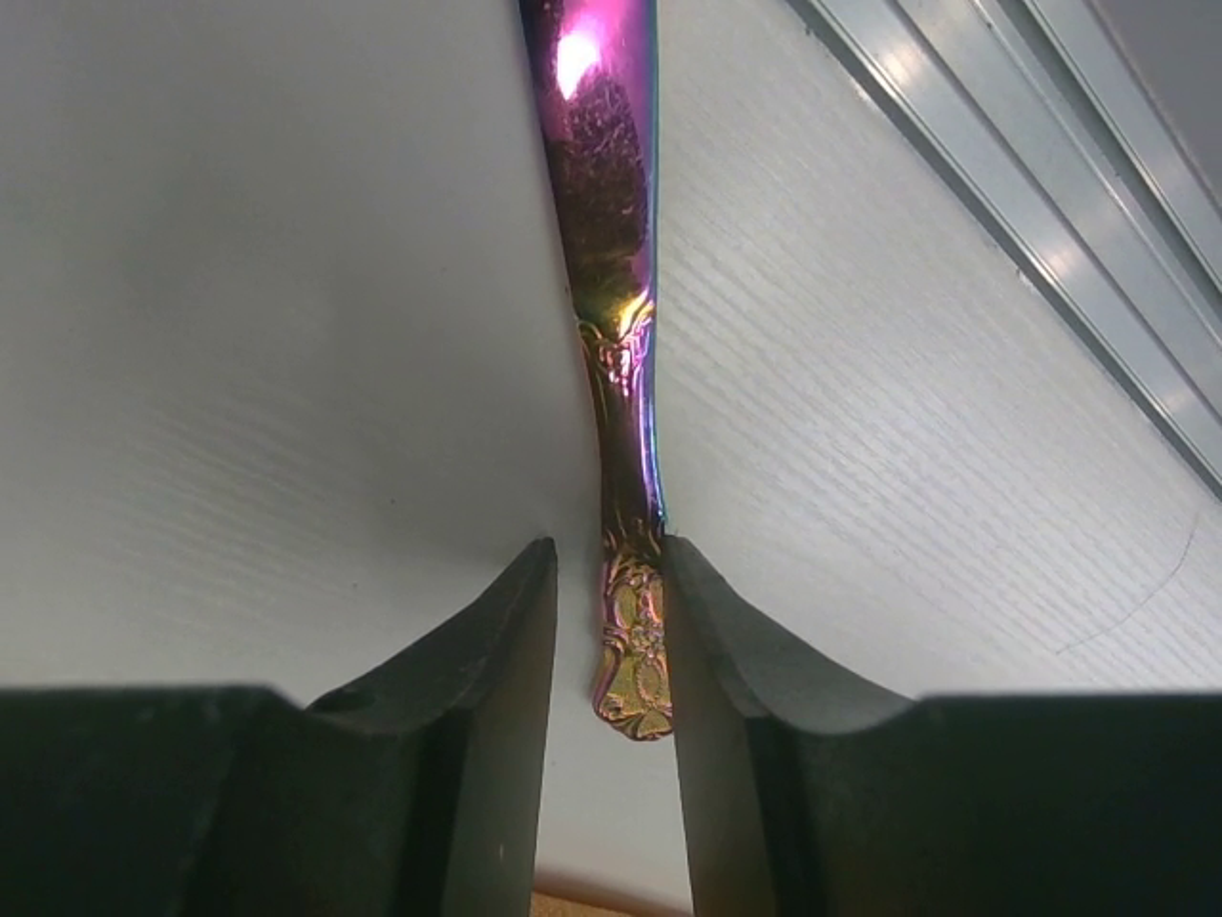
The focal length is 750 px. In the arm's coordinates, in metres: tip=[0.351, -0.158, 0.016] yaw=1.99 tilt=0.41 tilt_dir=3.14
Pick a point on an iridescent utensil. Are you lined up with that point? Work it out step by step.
Iridescent utensil: pixel (592, 48)
Going straight down, the gripper lands at: (606, 556)
Error right in the picture ≈ -0.002 m
Error up in the picture ≈ 0.089 m
Picture right, in the arm's axes = (cos(yaw), sin(yaw)) = (cos(1.99), sin(1.99)) = (-0.407, 0.913)
Picture up, in the arm's axes = (-sin(yaw), cos(yaw)) = (-0.913, -0.407)
Move = error right · picture right + error up · picture up = -0.002 · (-0.407, 0.913) + 0.089 · (-0.913, -0.407) = (-0.080, -0.038) m
Goal = tip + move = (0.351, -0.158) + (-0.080, -0.038) = (0.271, -0.196) m
Length of the move = √((-0.080)² + (-0.038)²) = 0.089 m
Lined up (within 0.02 m)? 0.089 ≥ 0.02, so no
